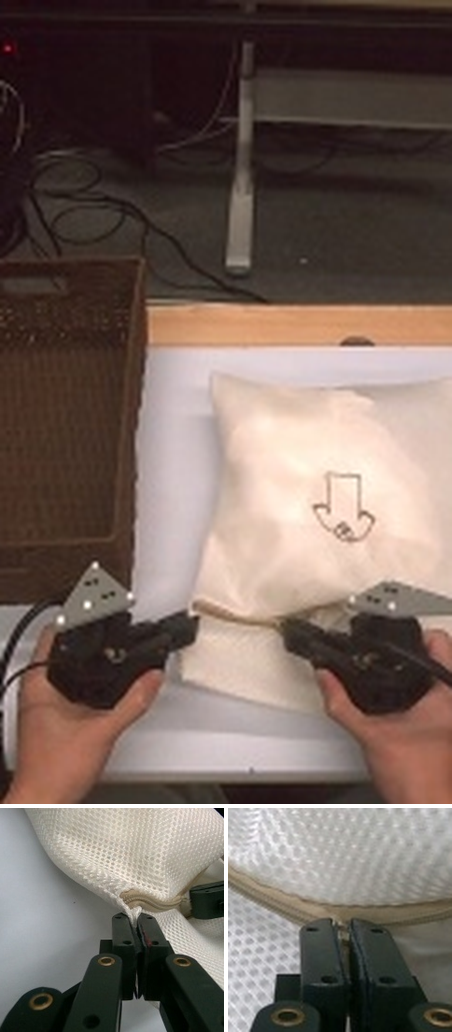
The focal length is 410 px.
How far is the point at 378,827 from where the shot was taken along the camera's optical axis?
0.105 m

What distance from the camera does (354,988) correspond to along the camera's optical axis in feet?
0.297

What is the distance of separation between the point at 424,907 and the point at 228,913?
0.215 feet

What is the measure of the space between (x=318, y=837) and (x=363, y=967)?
36mm

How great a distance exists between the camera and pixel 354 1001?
8.9cm

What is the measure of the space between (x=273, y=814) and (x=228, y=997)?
5.5 centimetres

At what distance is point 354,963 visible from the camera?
9.3 centimetres

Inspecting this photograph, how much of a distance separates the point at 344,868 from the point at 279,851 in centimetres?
1.8

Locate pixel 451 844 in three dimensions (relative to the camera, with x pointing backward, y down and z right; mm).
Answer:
(-99, -18, 26)

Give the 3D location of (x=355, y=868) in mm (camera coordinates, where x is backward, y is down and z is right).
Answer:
(-113, -14, 4)

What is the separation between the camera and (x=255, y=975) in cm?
12.1

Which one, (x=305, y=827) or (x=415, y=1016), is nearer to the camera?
(x=415, y=1016)

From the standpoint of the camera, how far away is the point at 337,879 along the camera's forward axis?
10.1 centimetres

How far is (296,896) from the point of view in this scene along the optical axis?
11.7 cm

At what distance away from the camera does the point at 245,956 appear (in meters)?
0.125

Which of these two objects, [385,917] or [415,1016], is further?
[385,917]

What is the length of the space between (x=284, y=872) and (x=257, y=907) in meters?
0.027

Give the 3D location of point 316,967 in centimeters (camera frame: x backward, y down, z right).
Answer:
(-8.3, 1.0, -0.5)

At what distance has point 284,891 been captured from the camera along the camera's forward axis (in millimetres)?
117

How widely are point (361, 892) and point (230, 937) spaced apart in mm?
51

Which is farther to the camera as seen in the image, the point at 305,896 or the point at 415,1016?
the point at 305,896
